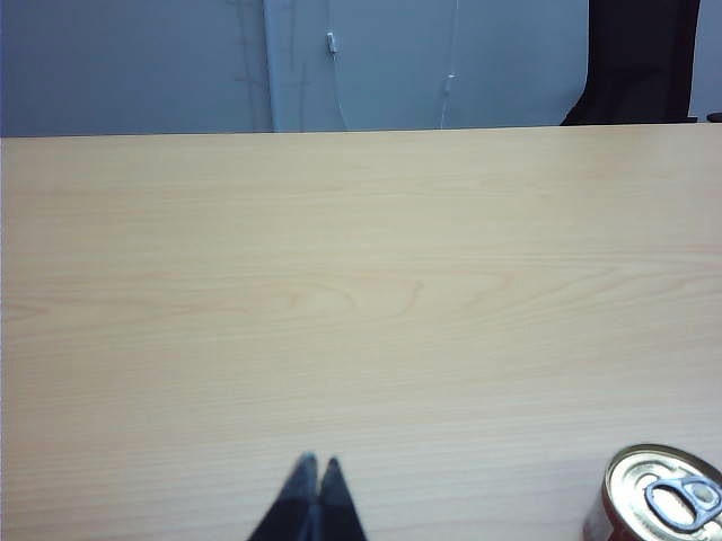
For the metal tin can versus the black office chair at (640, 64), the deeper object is the black office chair.
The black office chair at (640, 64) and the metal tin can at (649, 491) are 148 cm apart.
